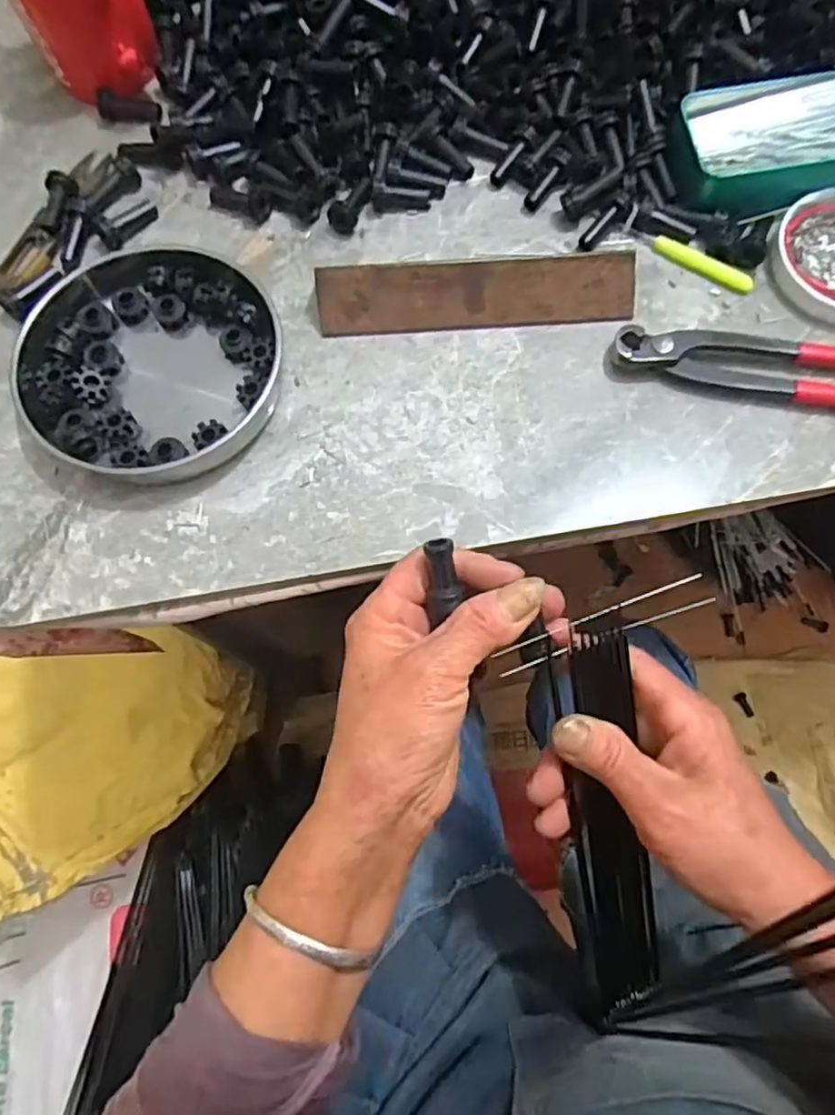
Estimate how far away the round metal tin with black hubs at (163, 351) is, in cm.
37.1
